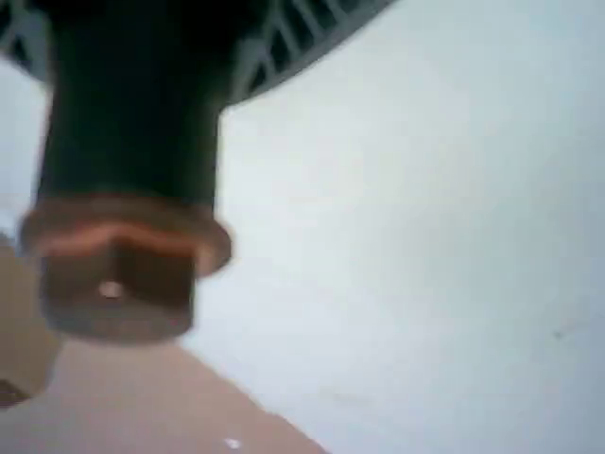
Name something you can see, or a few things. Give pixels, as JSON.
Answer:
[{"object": "dark sleeve", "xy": [129, 123]}]

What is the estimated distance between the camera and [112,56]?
57mm
